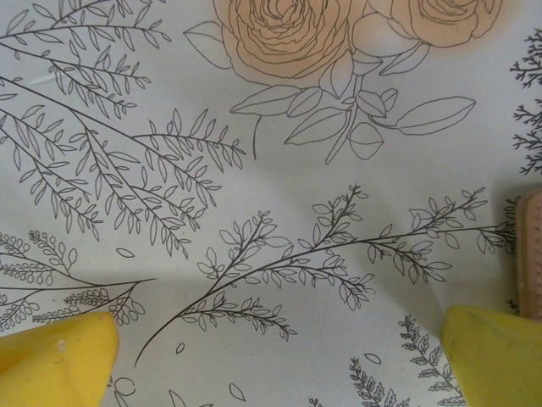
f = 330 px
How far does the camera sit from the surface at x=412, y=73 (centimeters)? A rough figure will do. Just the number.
9
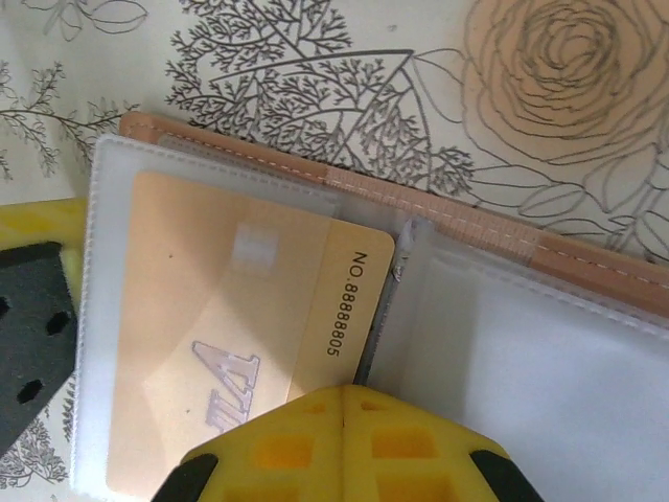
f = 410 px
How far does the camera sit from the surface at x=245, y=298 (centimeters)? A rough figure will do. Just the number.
9
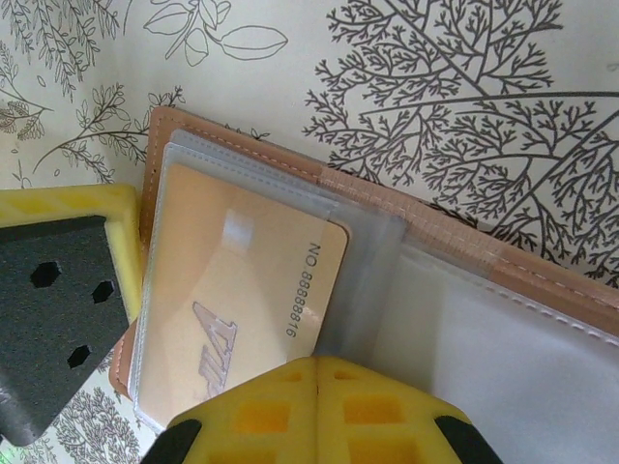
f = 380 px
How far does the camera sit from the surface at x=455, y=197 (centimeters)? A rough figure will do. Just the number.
8
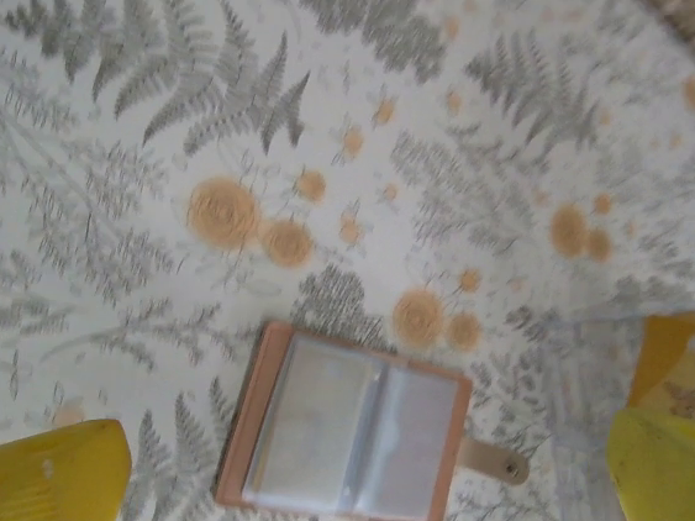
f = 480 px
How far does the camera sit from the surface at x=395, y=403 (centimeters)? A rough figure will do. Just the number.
31
